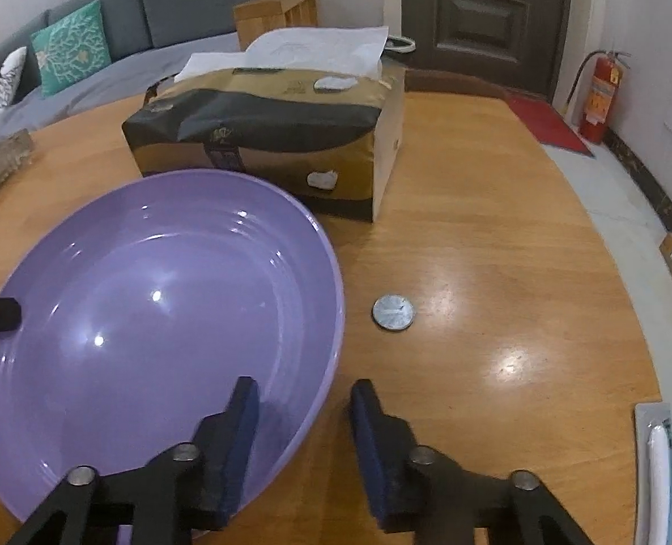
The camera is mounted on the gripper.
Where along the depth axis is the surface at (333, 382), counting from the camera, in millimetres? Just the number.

133

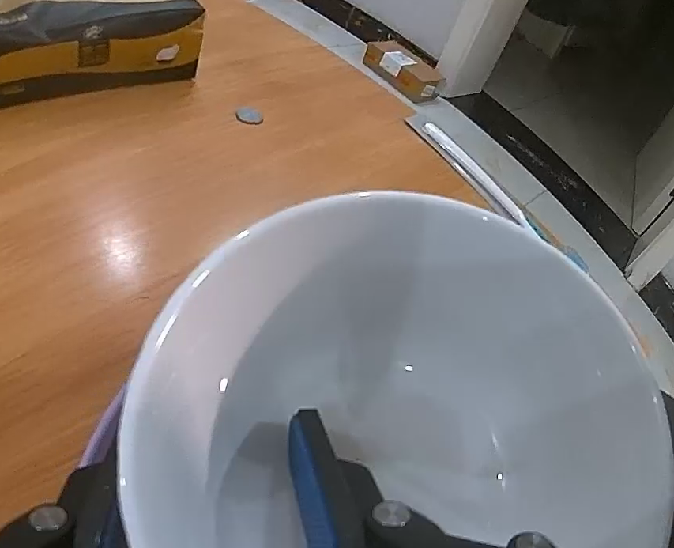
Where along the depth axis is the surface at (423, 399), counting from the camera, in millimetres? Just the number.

140

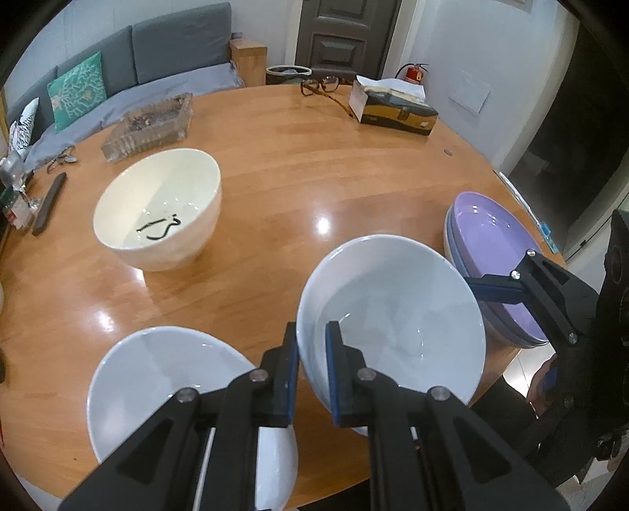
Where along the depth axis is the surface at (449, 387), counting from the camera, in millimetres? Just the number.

117

